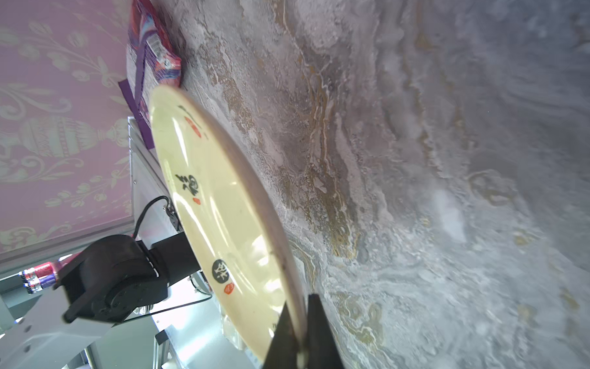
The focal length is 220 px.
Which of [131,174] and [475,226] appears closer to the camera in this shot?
[475,226]

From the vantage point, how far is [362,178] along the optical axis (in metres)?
0.165

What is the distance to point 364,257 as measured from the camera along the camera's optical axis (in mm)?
180

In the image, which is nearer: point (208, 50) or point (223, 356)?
point (208, 50)

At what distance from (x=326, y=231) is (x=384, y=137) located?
9.2 cm

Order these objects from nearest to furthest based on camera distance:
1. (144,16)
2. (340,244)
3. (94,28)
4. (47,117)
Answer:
1. (340,244)
2. (144,16)
3. (94,28)
4. (47,117)

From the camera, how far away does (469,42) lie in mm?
112

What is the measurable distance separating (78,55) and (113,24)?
0.241 feet

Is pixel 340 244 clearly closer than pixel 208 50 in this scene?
Yes

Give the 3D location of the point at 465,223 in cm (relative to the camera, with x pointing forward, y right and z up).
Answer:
(13.0, 10.4, -2.2)

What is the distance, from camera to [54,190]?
45.9 centimetres

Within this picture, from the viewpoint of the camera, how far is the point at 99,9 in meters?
0.352

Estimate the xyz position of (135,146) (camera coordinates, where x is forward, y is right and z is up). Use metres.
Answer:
(0.483, -0.343, 0.077)

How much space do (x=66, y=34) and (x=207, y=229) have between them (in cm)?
41.4

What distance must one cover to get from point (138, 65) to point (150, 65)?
37 millimetres

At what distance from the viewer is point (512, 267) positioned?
12.1cm

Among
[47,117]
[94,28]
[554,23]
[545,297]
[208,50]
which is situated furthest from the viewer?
[47,117]

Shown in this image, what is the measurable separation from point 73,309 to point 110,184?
384 mm

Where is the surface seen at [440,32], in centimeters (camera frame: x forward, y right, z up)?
(11.8, 8.1, 7.9)

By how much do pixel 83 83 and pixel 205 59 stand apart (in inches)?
11.75

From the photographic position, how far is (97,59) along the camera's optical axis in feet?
1.266

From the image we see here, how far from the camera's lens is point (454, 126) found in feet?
0.405

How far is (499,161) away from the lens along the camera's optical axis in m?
0.114
